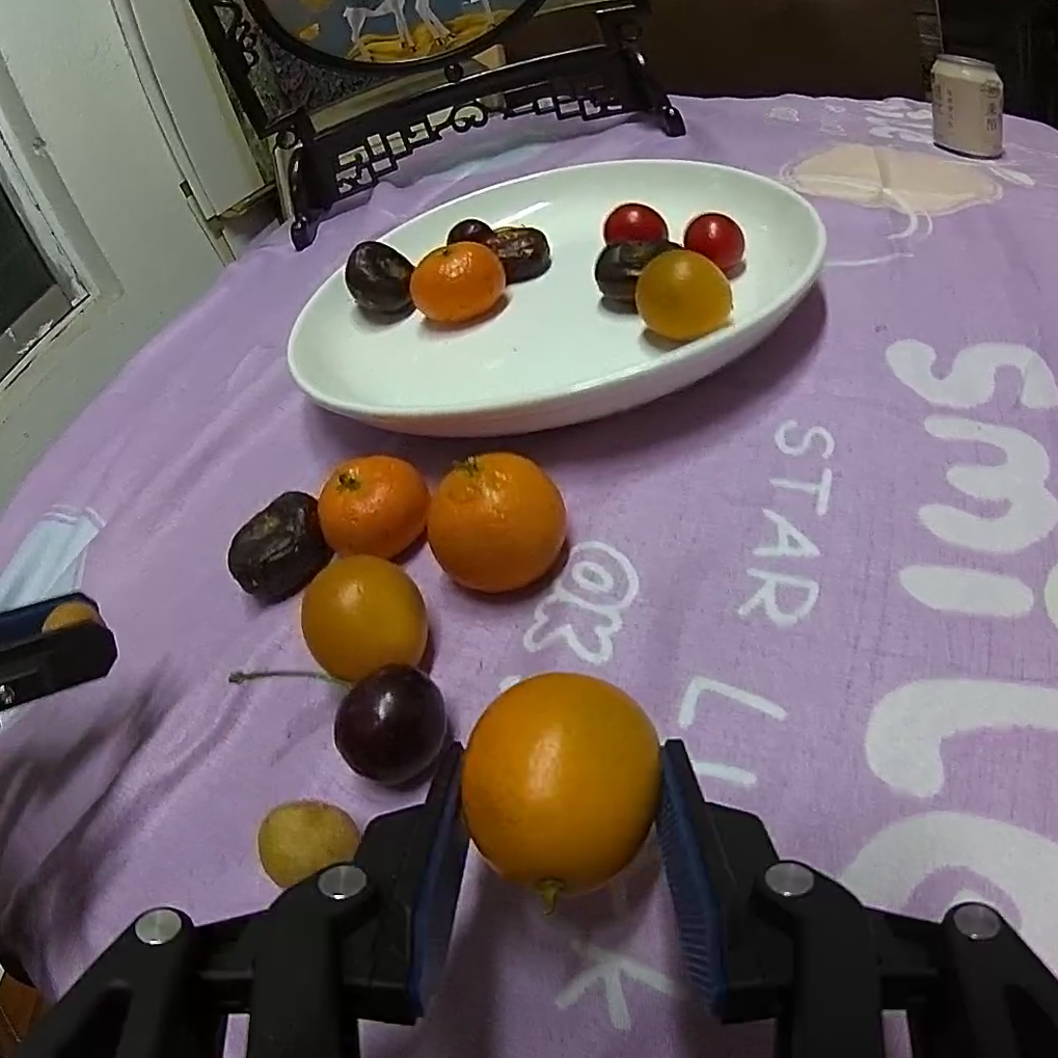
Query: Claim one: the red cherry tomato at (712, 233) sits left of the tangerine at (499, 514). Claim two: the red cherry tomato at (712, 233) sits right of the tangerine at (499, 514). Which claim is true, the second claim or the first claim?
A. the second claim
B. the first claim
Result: A
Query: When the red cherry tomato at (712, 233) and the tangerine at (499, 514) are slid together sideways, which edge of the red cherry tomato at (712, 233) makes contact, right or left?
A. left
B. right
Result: A
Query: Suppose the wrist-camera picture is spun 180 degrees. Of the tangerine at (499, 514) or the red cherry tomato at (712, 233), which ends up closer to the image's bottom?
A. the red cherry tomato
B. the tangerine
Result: A
